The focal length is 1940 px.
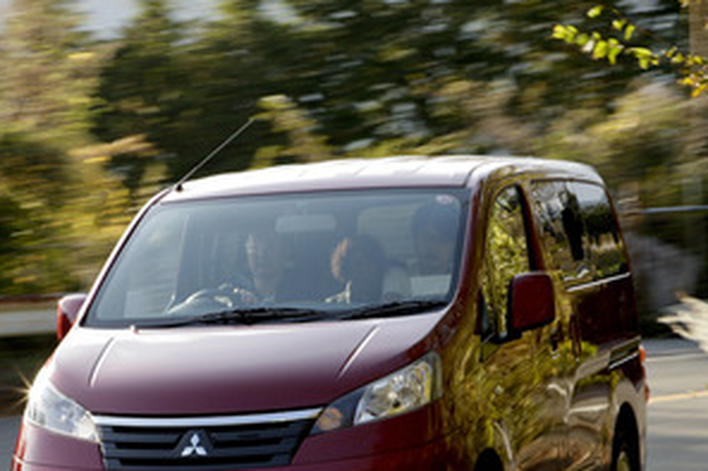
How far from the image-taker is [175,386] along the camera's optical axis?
7.18m

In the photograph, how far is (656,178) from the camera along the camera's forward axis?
103 ft

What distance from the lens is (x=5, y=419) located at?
17.0 m

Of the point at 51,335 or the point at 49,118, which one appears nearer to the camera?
the point at 51,335

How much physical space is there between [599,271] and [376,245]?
2227 mm

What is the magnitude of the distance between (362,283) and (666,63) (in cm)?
230

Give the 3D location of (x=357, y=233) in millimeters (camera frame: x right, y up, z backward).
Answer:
(15, 10, -8228)

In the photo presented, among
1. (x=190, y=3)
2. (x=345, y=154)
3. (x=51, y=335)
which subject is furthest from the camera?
(x=190, y=3)

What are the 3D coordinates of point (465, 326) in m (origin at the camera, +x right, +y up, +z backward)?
(0.44, -0.36, -7.65)

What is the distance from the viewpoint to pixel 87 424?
23.8 feet

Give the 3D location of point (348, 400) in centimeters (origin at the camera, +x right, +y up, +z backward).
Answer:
(-2, -60, -707)

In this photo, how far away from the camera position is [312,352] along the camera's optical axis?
287 inches

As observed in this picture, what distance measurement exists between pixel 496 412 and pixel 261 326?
3.24ft

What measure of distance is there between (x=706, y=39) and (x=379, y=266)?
79.0 ft

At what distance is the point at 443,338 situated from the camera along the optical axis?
7.42 metres

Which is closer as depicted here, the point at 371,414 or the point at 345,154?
the point at 371,414

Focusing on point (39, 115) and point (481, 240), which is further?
point (39, 115)

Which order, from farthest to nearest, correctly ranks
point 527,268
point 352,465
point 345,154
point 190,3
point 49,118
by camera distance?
1. point 190,3
2. point 345,154
3. point 49,118
4. point 527,268
5. point 352,465

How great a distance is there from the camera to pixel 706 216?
3036 centimetres

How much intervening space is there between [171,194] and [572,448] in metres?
2.18

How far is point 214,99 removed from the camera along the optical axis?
174 ft

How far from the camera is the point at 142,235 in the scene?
8.67 meters

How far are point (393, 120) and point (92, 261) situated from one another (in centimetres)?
3176
